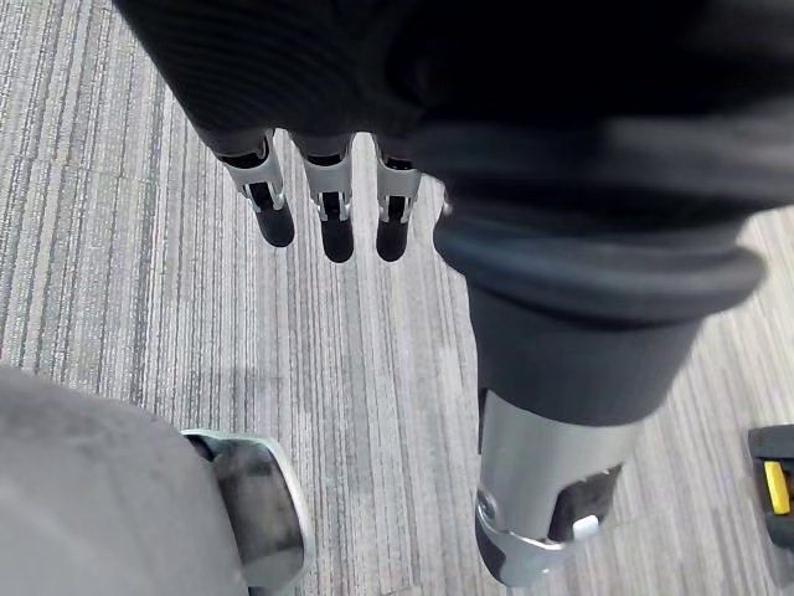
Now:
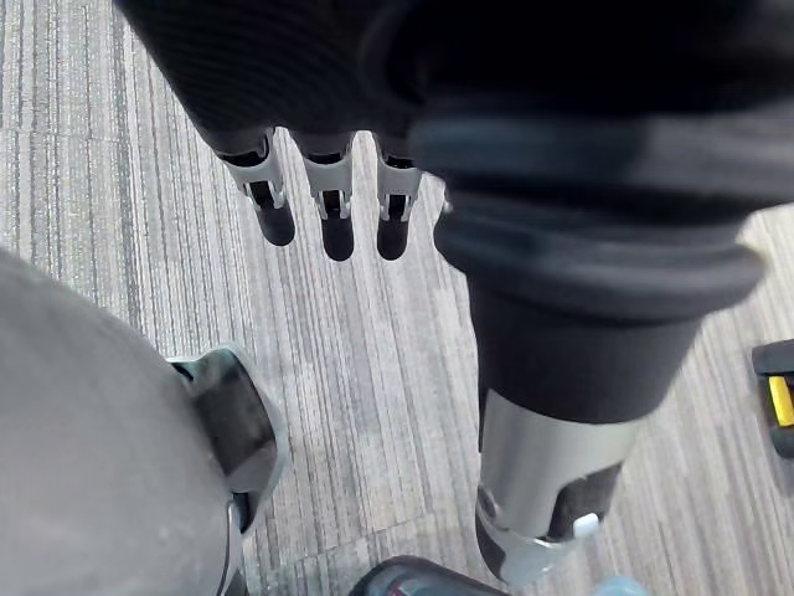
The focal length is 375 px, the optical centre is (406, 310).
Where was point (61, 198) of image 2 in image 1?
[84, 230]
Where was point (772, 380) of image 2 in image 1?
[767, 465]
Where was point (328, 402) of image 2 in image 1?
[322, 456]
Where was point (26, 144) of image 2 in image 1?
[57, 177]
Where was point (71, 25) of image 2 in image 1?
[117, 70]
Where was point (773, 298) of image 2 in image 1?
[769, 381]
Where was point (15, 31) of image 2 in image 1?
[63, 70]
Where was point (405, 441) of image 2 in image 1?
[396, 505]
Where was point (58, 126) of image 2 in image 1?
[92, 162]
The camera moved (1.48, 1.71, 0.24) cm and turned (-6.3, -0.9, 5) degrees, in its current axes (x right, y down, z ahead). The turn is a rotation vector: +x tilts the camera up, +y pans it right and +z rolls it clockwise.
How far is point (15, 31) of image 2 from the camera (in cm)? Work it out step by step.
In image 1: (63, 70)
Lens distortion: too large to triangulate
Depth ≈ 35.4 cm
